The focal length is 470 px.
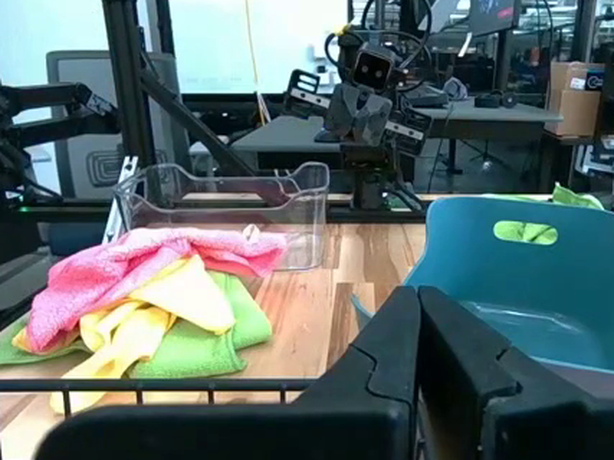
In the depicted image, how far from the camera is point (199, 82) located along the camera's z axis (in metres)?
3.420

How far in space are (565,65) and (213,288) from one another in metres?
2.521

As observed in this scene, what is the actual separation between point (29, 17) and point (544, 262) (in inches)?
124.50

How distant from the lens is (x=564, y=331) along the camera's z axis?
1.380 feet

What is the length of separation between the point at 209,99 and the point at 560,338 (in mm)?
3359

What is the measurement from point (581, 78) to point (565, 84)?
8.0 centimetres

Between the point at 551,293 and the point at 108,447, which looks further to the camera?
the point at 551,293

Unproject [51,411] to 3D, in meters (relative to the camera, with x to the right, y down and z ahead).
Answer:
(-0.185, 0.134, 0.374)

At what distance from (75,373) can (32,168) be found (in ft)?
1.970

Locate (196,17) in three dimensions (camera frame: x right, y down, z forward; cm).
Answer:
(-72.8, -142.5, 326.6)

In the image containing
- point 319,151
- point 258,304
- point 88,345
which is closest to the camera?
point 88,345

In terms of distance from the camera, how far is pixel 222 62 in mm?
3368

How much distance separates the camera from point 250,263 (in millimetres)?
545

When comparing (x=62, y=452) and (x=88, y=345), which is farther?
(x=88, y=345)

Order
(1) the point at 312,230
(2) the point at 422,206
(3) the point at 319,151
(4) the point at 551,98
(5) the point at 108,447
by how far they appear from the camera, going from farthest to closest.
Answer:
(4) the point at 551,98
(3) the point at 319,151
(2) the point at 422,206
(1) the point at 312,230
(5) the point at 108,447

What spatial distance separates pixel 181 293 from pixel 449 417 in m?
0.391

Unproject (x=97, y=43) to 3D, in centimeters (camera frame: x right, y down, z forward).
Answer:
(-127.0, -114.5, 307.3)

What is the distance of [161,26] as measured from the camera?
128.62 inches

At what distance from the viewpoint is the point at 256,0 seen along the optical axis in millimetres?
3229

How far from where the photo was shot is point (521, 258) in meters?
0.446

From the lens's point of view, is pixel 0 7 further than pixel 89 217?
Yes

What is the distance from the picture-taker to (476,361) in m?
0.067

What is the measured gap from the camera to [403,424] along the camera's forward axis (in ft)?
0.121
